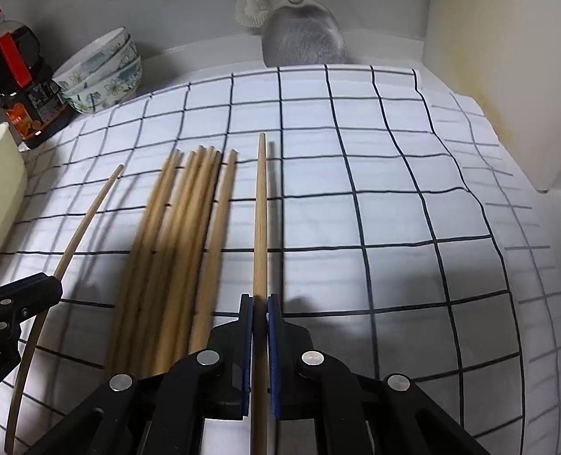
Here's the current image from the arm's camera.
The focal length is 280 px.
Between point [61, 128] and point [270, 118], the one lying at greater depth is point [61, 128].
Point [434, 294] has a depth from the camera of 13.3 centimetres.
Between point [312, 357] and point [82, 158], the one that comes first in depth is point [312, 357].
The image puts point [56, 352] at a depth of 12.1 centimetres.
